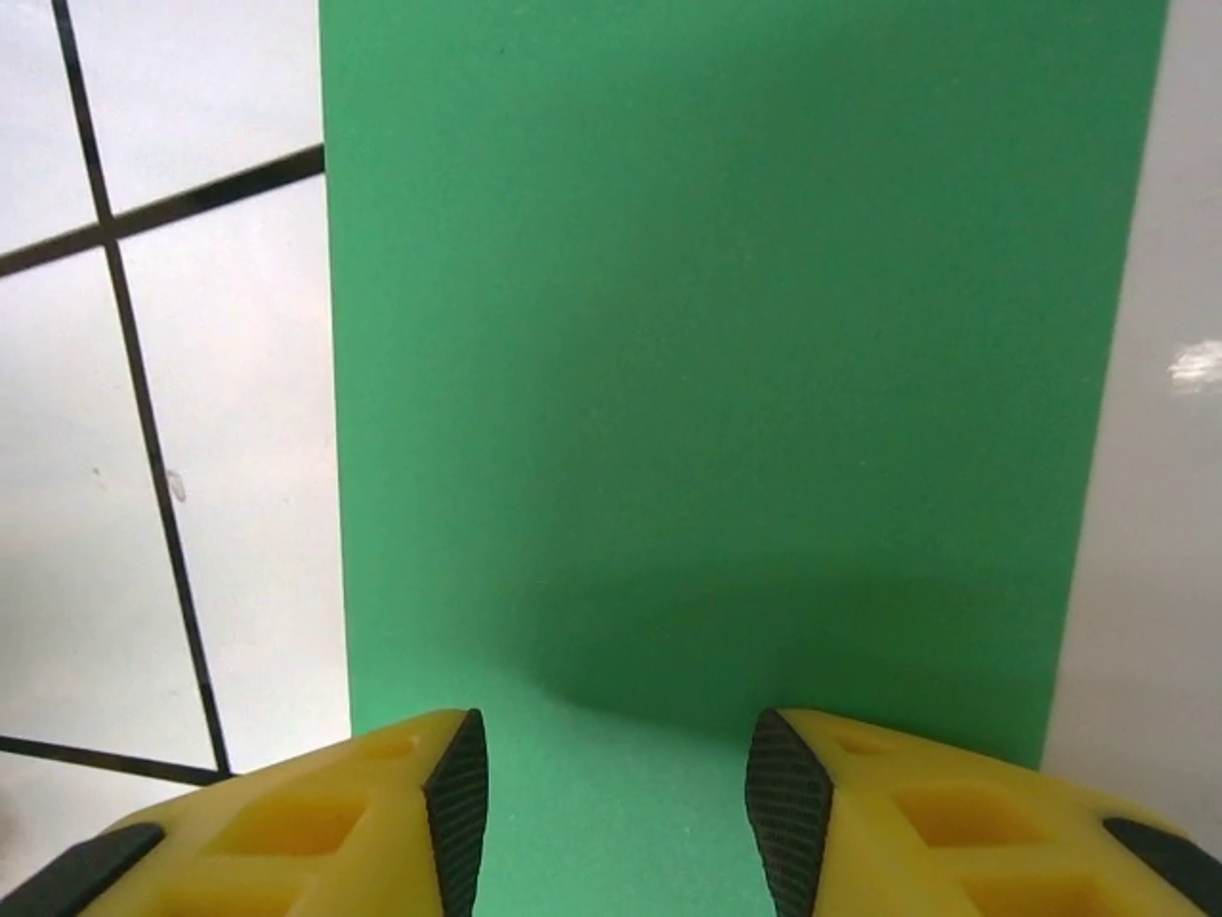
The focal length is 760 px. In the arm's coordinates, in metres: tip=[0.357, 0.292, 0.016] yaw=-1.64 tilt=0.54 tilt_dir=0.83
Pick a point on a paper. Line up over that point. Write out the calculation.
Paper: pixel (745, 383)
Going straight down, the gripper lands at: (647, 723)
Offset right in the picture ~ 0.013 m
Offset up in the picture ~ 0.044 m
Picture right, in the arm's axes = (cos(yaw), sin(yaw)) = (cos(-1.64), sin(-1.64)) = (-0.069, -0.998)
Picture up, in the arm's axes = (-sin(yaw), cos(yaw)) = (0.998, -0.069)
Move = offset right * picture right + offset up * picture up = 0.013 * (-0.069, -0.998) + 0.044 * (0.998, -0.069) = (0.043, -0.016) m
Target = tip + move = (0.357, 0.292) + (0.043, -0.016) = (0.400, 0.276) m
Distance to move = sqrt(0.043**2 + (-0.016)**2) = 0.046 m
Already lined up (within 0.02 m)? 0.046 >= 0.02, so no
